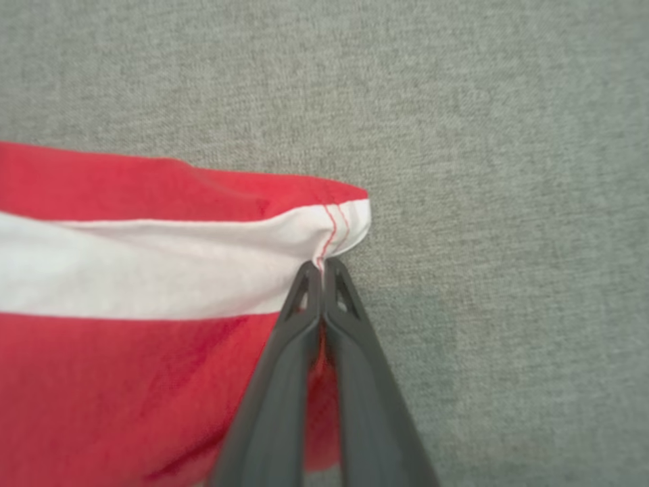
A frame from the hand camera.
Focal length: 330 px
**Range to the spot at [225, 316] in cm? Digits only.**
9.2

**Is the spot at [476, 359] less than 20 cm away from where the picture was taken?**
yes

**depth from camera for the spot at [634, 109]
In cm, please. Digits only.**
10.3

